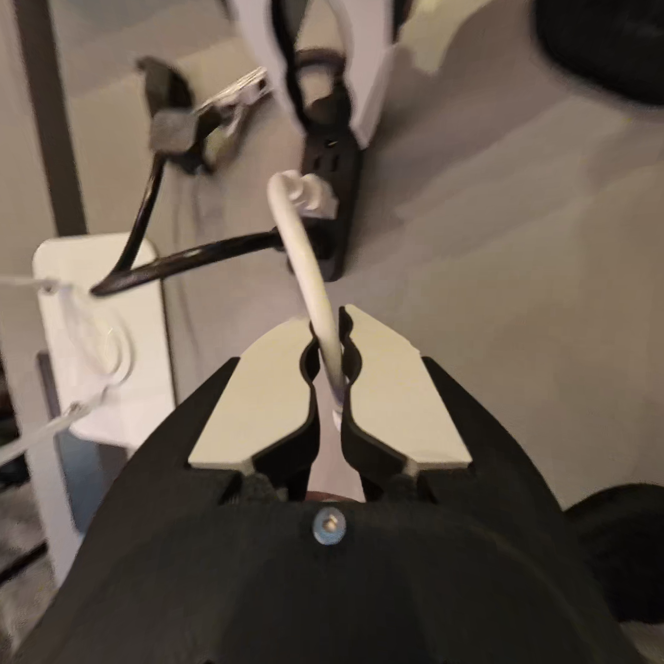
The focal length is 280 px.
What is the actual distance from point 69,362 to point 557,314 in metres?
0.470

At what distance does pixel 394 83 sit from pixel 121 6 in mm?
247

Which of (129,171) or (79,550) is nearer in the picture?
(79,550)

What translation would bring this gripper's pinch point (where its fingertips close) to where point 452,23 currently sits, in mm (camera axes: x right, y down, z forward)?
(77, -187, 36)

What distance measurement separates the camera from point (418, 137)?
0.194 meters

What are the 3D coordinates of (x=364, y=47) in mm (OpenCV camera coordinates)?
(15, -129, 127)

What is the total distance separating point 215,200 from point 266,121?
75 millimetres

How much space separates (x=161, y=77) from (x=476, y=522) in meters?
0.312

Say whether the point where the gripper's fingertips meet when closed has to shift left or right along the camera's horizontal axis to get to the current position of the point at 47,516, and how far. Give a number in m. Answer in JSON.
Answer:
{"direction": "left", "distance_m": 0.394}

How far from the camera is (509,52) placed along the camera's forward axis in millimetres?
173

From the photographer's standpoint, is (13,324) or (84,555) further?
(13,324)

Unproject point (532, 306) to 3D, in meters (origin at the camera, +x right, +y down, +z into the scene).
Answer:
(0.138, -0.018, 0.191)

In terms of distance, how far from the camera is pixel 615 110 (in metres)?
0.164

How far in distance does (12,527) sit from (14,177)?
266.6 cm

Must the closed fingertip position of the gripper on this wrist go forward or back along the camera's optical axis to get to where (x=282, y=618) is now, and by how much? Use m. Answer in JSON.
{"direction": "back", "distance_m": 0.103}

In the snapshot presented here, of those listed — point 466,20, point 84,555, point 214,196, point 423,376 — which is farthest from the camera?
point 214,196

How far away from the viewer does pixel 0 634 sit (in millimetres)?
2061

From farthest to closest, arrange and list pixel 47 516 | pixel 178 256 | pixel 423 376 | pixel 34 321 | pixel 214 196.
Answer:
1. pixel 47 516
2. pixel 34 321
3. pixel 214 196
4. pixel 178 256
5. pixel 423 376

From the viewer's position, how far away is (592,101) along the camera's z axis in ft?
0.545

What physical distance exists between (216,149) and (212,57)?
0.220ft

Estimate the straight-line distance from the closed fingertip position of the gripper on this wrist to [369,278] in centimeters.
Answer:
8.6

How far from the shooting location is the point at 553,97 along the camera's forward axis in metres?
0.171

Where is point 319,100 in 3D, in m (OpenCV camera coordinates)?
(-0.008, -0.152, 0.182)

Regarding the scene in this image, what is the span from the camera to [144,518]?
5.3 centimetres

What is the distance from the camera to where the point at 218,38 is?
21.8 cm

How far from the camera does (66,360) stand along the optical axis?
1.040ft

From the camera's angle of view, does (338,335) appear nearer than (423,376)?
No
